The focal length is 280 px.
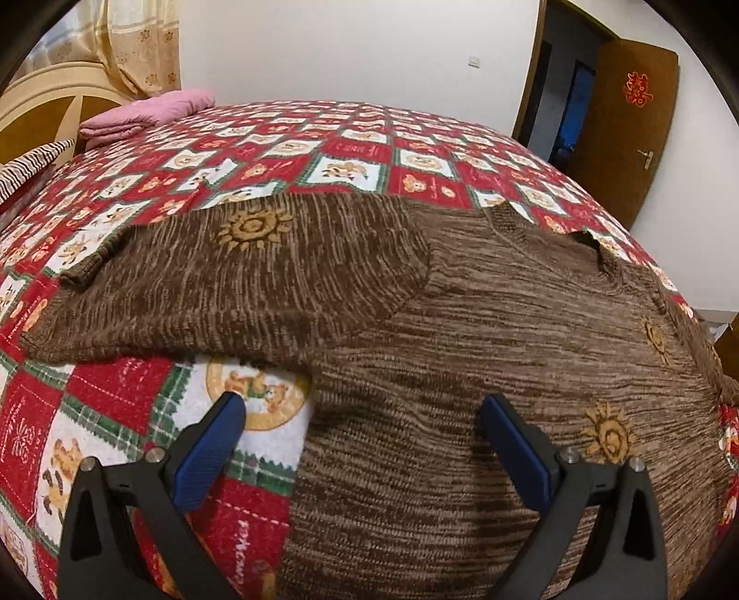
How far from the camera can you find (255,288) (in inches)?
5.70

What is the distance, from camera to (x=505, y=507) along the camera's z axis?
0.271 feet

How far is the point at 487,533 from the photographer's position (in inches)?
2.97

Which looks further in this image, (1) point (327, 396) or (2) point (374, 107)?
(2) point (374, 107)

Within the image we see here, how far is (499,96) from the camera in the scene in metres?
1.444

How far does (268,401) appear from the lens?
10.9cm

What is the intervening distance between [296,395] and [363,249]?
3.97 inches

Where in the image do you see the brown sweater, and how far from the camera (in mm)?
(485, 332), 143 mm

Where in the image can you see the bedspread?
[114, 415]

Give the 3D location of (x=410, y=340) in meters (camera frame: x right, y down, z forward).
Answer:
(0.023, 0.011, 0.132)

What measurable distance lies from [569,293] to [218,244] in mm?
259

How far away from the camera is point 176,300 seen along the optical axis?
0.133 meters

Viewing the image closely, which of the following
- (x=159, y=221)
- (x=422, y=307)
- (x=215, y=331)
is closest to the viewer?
(x=215, y=331)

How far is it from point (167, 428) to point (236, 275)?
3.60 inches

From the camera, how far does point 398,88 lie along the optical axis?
1468mm

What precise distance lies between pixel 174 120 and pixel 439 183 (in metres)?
1.074

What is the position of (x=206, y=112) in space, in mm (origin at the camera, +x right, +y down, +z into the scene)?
(-645, -846, 809)

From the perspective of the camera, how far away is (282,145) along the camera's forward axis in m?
0.359

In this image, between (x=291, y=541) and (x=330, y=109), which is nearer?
(x=291, y=541)
